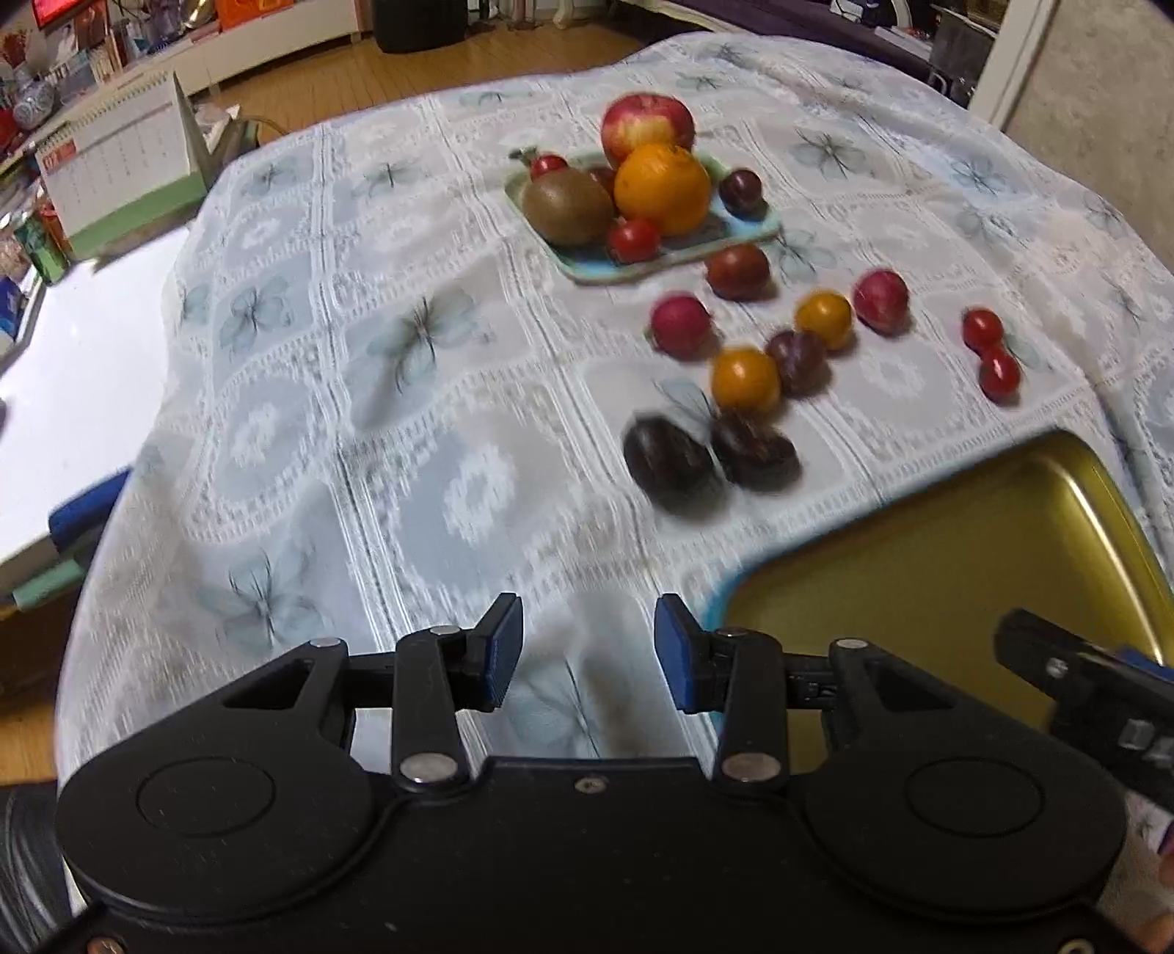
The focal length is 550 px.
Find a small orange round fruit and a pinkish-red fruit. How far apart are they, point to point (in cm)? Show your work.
Small orange round fruit: pixel (662, 183), depth ≈ 32.3 cm
Pinkish-red fruit: pixel (682, 326), depth ≈ 29.4 cm
Offset across the image ≈ 11.0 cm
Depth offset = 32.3 − 29.4 = 2.9 cm
Total distance = √(offset across the image² + depth offset²) = √(11.0² + 2.9²) = 11.4 cm
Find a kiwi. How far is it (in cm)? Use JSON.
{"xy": [564, 203], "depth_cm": 32.4}
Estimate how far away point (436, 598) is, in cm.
24.1
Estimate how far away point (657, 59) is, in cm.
68.0
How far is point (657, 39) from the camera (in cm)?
163.4
